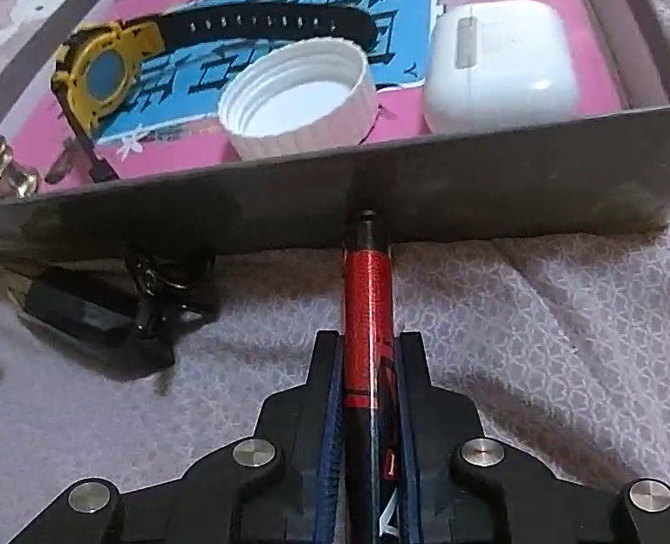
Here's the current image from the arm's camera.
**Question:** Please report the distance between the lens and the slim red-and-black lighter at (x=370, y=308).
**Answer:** Approx. 0.117m.

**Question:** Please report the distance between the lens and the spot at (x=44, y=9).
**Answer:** Approx. 0.387m.

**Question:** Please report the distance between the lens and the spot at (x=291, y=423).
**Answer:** Approx. 0.091m.

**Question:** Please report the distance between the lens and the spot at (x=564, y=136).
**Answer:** Approx. 0.102m.

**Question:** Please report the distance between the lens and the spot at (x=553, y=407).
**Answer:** Approx. 0.112m.

